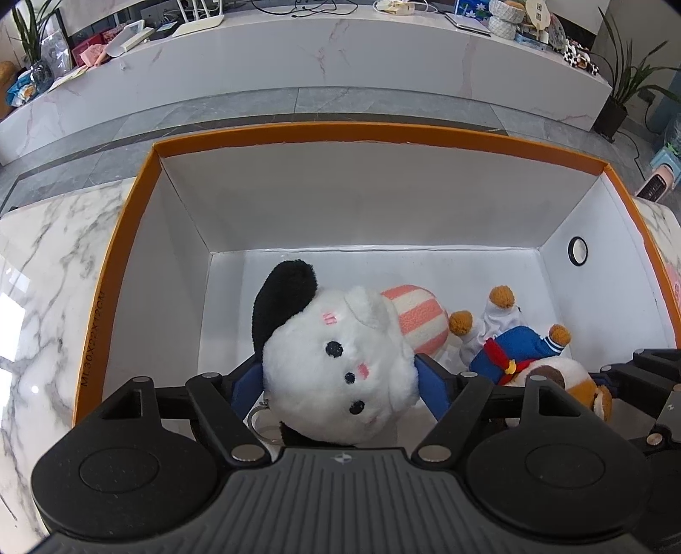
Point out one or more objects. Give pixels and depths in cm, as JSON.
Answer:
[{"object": "round white doll", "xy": [336, 375], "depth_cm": 12.3}]

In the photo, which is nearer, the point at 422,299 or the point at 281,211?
the point at 422,299

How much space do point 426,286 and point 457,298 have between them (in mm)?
25

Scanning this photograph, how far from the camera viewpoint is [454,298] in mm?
227

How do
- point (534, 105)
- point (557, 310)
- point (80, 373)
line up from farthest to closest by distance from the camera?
1. point (534, 105)
2. point (557, 310)
3. point (80, 373)

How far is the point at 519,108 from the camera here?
1073 mm

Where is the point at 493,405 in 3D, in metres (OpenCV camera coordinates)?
(0.048, 0.038, 0.088)

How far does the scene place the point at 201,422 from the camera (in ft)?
0.24

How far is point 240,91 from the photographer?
1.04 meters

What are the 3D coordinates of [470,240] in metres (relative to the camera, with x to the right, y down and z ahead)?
(0.101, -0.035, 0.233)

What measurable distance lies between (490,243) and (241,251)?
7.85 inches

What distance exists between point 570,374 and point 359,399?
107 mm

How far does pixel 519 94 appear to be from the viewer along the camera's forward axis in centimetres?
101.4

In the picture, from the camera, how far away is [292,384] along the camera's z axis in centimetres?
12.2

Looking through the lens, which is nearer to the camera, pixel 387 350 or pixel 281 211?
pixel 387 350

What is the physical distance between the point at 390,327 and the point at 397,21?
1.15m

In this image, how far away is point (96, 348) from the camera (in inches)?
3.79

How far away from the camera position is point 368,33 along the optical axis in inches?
33.55
